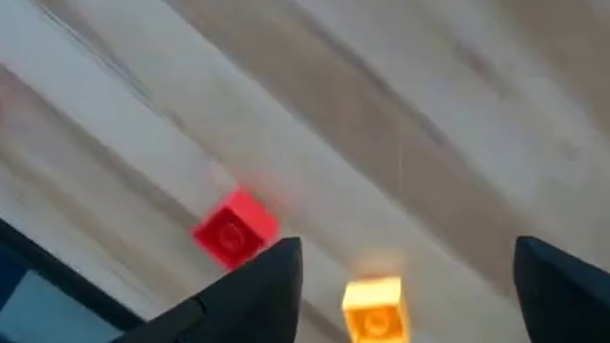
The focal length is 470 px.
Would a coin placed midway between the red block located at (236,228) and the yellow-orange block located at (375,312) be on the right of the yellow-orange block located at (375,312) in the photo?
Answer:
no
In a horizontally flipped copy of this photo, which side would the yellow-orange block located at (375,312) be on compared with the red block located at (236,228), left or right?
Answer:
left
